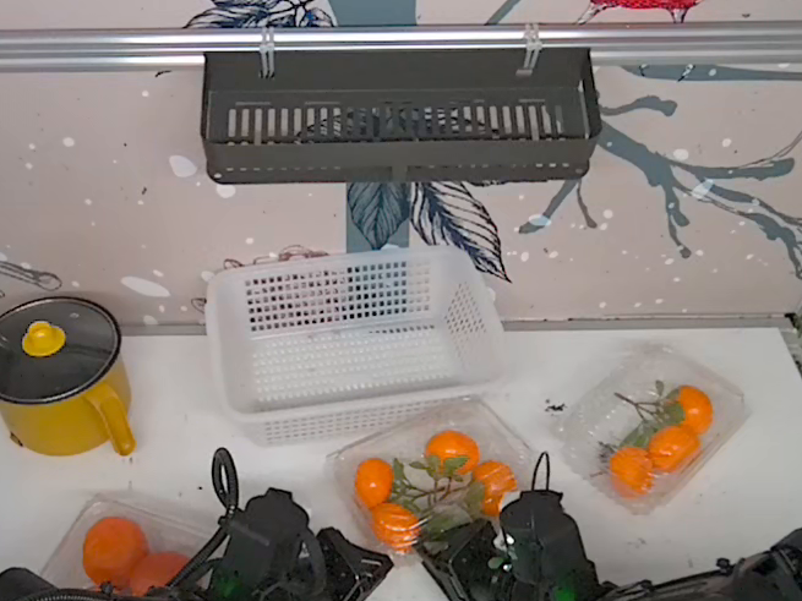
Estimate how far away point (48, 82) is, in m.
1.00
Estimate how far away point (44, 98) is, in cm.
102.4
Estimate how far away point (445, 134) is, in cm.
106.9
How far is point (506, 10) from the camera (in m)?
0.96
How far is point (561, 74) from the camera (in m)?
0.95
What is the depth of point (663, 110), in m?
1.05
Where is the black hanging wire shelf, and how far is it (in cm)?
(266, 121), 95.6 cm
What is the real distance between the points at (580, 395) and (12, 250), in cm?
76.2
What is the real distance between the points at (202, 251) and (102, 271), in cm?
14.4
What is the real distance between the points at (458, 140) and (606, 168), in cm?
18.7
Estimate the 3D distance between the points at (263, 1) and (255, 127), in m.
0.13
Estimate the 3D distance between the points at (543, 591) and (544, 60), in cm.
54.6
